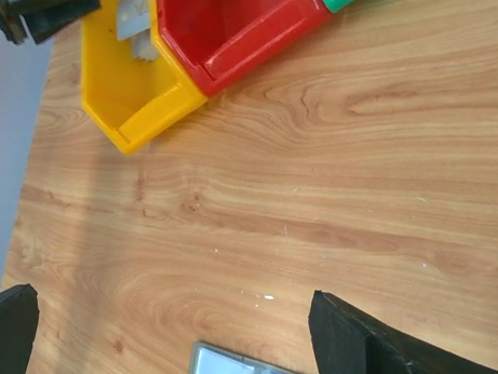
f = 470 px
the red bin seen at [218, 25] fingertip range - 35cm
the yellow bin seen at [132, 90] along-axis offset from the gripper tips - 36cm
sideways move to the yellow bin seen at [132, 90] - 6cm left
